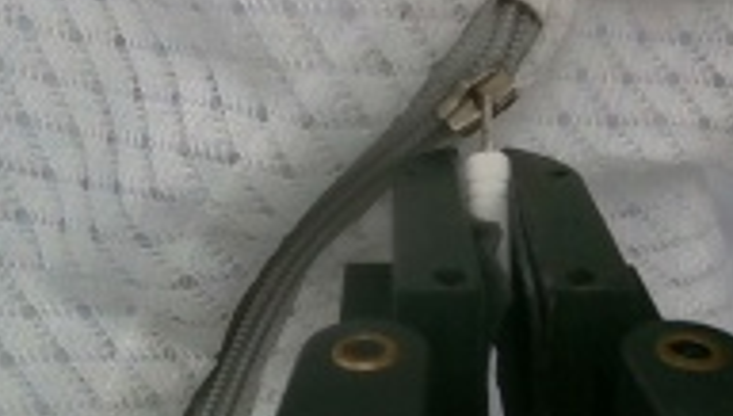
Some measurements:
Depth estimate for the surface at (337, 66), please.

Approximately 10.0 cm.

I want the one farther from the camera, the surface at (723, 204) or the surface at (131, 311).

The surface at (723, 204).

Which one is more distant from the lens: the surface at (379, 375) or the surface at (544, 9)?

The surface at (544, 9).

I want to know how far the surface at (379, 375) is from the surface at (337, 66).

Approximately 4.6 cm.

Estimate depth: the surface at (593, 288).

Approximately 7.1 cm.

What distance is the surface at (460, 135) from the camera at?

Approximately 10.1 cm.

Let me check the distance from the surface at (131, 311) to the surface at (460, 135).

Approximately 4.6 cm.

